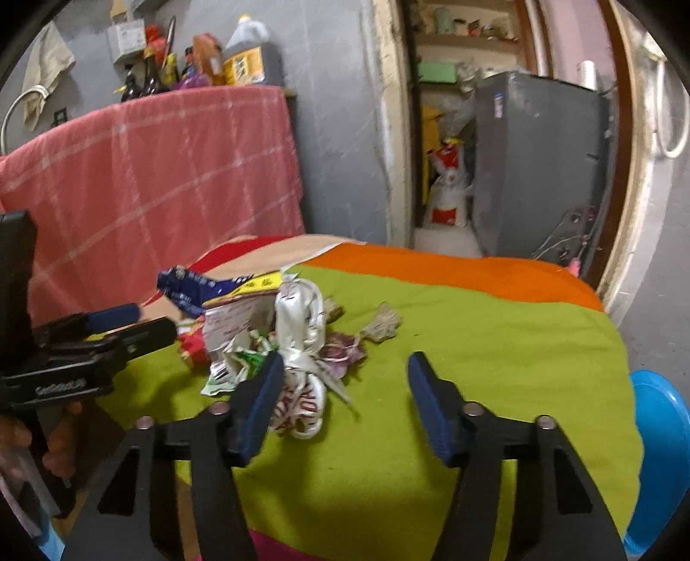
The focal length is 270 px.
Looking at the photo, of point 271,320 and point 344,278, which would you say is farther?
point 344,278

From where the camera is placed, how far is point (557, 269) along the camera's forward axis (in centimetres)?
22.7

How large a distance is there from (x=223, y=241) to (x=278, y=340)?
1.009ft

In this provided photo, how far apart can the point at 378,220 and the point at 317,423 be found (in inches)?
23.65

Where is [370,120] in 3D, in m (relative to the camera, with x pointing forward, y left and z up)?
(0.517, -0.064, 0.380)

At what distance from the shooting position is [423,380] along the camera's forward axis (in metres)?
0.095

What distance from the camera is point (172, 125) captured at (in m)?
0.250

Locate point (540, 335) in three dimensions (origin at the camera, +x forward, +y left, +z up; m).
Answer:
(0.154, -0.146, -0.035)

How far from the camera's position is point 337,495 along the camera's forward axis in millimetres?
100

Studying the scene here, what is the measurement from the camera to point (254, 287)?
17.4 cm

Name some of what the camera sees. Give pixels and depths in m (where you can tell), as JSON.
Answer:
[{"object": "grey box-like appliance", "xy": [538, 164], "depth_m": 0.687}, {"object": "blue tub", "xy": [659, 452]}, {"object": "small crumpled brownish scrap", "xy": [383, 324], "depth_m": 0.190}]

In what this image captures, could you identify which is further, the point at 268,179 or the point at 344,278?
the point at 268,179

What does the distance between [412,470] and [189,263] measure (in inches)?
14.40

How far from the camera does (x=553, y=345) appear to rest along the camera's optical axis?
14.3 centimetres

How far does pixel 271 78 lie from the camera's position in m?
0.454

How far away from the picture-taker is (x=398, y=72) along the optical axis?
436mm

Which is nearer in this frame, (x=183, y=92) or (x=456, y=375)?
(x=456, y=375)

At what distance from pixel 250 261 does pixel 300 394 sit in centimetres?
19.1
